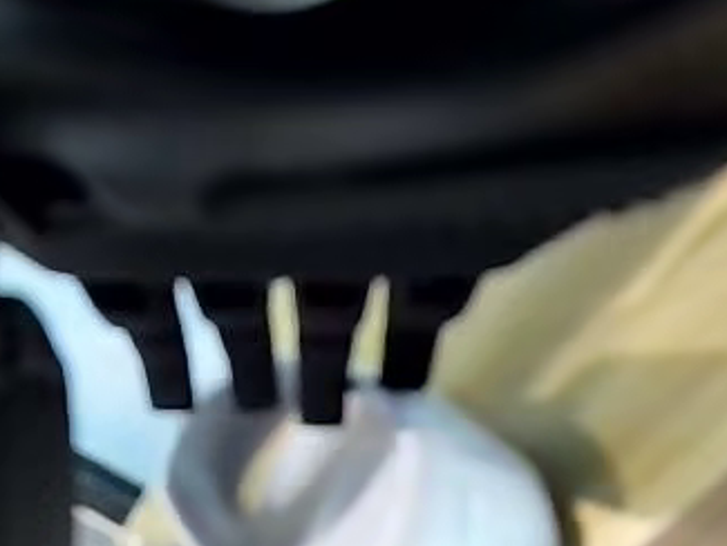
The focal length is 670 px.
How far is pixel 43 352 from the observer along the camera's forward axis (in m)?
0.07

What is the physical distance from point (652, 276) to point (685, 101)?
0.09 meters

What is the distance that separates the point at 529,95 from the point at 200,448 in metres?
0.14

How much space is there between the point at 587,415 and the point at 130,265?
103mm

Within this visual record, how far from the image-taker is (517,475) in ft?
0.39

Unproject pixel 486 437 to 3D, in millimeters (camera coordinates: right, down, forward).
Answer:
(24, 32, 126)

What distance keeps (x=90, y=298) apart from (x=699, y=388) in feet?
0.33

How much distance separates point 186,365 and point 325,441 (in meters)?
0.04

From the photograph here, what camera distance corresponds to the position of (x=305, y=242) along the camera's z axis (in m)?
0.07

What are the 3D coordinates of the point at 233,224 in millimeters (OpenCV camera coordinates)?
(-12, -4, 64)

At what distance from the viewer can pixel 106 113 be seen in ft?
0.17

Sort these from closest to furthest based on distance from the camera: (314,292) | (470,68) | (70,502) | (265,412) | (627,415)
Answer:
(470,68) → (70,502) → (314,292) → (627,415) → (265,412)

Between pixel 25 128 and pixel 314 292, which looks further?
pixel 314 292

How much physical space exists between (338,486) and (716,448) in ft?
0.23

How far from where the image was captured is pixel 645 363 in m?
0.13

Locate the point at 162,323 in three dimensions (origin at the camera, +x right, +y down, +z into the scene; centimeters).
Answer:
(-3.4, 0.8, 11.1)

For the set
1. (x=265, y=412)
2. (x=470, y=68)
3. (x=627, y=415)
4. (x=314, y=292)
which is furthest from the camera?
(x=265, y=412)

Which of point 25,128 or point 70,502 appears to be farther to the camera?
point 70,502

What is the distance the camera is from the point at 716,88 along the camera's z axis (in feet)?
0.18

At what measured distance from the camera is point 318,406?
12.8cm

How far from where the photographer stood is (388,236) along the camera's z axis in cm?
6.8

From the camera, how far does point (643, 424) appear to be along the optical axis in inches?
4.84

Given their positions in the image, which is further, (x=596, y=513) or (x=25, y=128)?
(x=596, y=513)
